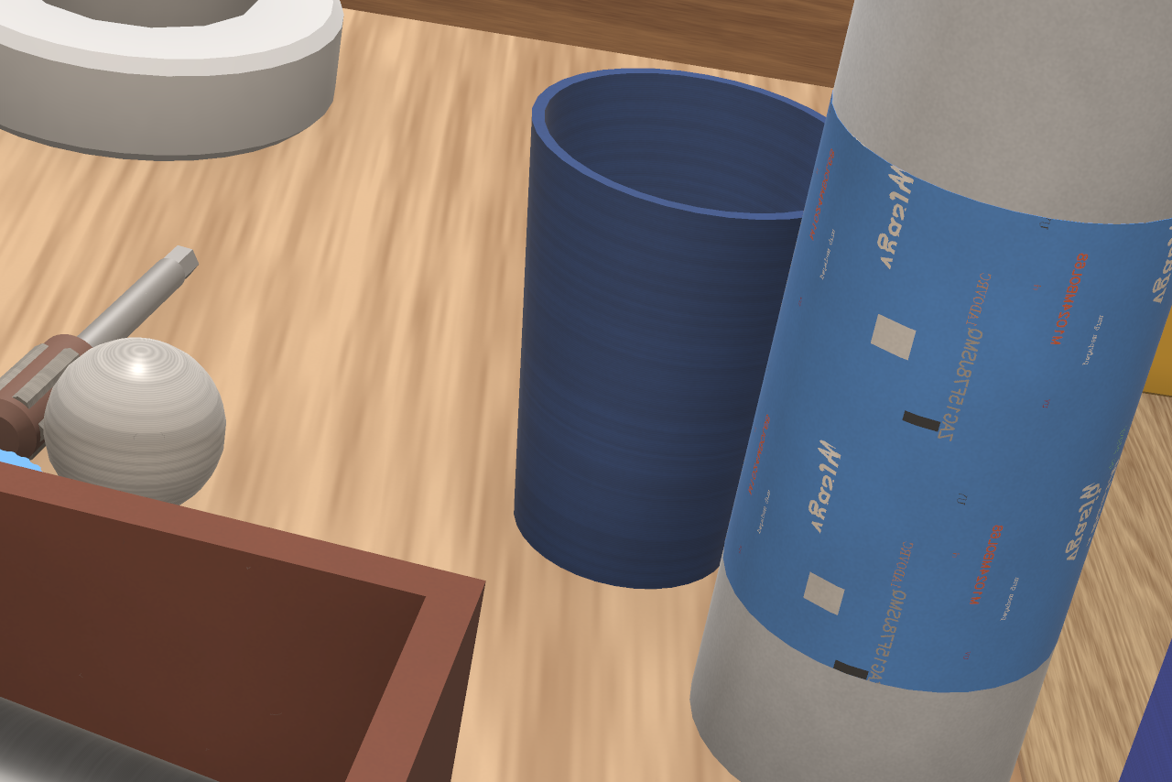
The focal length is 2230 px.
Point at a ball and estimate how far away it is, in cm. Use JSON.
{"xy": [136, 420], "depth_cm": 51.3}
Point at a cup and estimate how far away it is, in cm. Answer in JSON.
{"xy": [650, 312], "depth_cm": 50.0}
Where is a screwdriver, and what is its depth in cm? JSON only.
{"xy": [59, 351], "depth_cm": 56.3}
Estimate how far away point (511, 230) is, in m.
0.705
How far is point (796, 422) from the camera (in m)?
0.453
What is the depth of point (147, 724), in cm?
43.0
